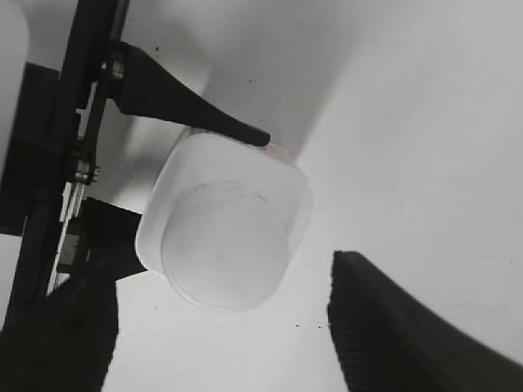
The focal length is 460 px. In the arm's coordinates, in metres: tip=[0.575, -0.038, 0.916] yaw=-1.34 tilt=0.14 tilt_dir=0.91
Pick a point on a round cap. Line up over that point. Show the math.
Round cap: pixel (225, 247)
Spot straight below the gripper: (228, 260)
Gap right in the image ~ -0.001 m
Gap up in the image ~ 0.004 m
Image right, in the arm's axes = (cos(yaw), sin(yaw)) = (cos(-1.34), sin(-1.34)) = (0.229, -0.973)
Image up, in the arm's axes = (-sin(yaw), cos(yaw)) = (0.973, 0.229)
Move = gap right * image right + gap up * image up = -0.001 * (0.229, -0.973) + 0.004 * (0.973, 0.229) = (0.004, 0.002) m
Target = tip + move = (0.575, -0.038) + (0.004, 0.002) = (0.579, -0.036) m
Distance to move = sqrt(0.004**2 + 0.002**2) = 0.004 m
Lined up before moving (within 0.02 m)? 0.004 < 0.02, so yes
